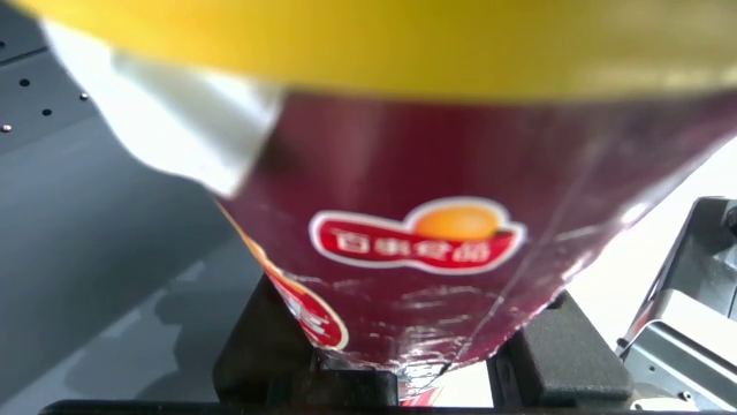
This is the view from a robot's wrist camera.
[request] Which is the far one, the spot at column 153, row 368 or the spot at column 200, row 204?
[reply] the spot at column 200, row 204
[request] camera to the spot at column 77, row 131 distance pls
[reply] 25.9 cm
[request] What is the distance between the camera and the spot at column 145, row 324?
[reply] 19.9 cm
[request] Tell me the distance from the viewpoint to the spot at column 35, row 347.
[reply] 18.2 cm
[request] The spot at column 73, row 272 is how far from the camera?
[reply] 20.5 cm
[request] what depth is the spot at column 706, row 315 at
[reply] 38.4 cm
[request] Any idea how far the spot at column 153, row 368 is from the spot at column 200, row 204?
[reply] 10.2 cm
